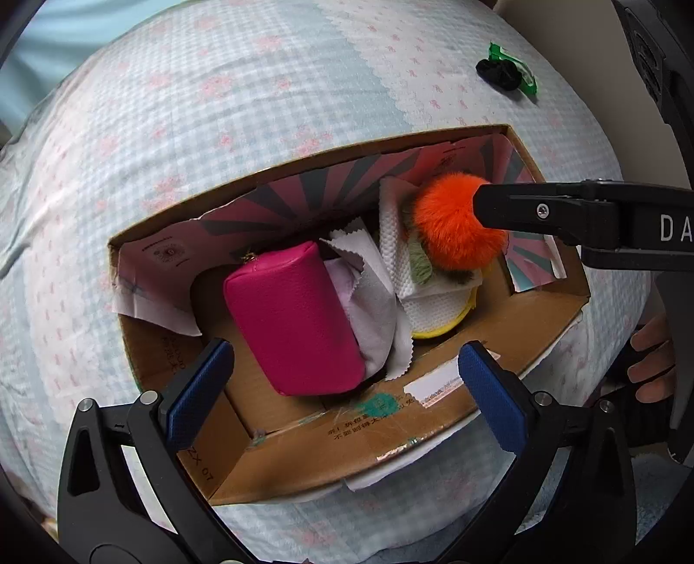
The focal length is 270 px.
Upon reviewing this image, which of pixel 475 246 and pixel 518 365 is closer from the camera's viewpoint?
pixel 518 365

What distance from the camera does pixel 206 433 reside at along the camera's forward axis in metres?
0.133

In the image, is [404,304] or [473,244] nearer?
[473,244]

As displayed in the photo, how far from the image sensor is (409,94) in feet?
0.928

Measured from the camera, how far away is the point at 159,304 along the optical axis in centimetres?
14.8

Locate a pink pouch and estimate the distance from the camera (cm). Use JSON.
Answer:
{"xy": [295, 321], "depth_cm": 15.6}

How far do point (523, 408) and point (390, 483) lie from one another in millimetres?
221

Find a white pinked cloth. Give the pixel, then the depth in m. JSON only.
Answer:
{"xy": [378, 304], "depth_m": 0.174}

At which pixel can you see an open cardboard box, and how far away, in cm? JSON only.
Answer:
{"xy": [434, 438], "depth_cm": 12.1}

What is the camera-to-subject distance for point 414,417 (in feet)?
0.450

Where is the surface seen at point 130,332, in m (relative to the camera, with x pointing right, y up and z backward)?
(-0.124, -0.039, -0.112)

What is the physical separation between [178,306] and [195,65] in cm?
33.4

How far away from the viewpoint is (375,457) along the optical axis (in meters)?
0.115

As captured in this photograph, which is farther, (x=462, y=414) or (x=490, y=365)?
(x=462, y=414)

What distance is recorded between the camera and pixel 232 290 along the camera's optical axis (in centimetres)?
15.7

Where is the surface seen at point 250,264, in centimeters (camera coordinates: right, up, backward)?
(-6.1, 0.1, -16.0)

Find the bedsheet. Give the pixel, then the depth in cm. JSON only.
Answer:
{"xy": [217, 130], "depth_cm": 24.1}

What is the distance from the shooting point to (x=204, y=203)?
13.5cm

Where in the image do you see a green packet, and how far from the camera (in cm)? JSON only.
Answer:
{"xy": [527, 80], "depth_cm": 29.6}

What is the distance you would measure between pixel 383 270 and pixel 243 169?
0.170m

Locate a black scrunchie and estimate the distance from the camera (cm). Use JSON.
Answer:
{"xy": [499, 74], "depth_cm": 28.9}

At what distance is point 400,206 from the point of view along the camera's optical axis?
19.7 cm

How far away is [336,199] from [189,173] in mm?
166
